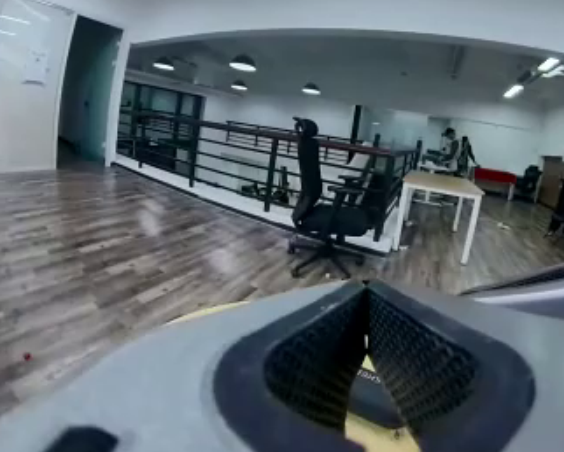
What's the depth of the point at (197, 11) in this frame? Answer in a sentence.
The depth is 9.6 feet.
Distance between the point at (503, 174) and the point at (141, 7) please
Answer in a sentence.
I'd say 25.4 feet.
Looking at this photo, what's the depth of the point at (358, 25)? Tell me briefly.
About 6.5 feet from the camera.
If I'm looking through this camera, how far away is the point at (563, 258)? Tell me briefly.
About 7.1 feet.
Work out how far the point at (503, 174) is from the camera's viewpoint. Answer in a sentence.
That's 14.0 feet.
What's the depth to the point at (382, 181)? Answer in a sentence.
It's roughly 8.0 feet from the lens.
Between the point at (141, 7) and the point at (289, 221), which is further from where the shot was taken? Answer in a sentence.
I'd go with the point at (141, 7).
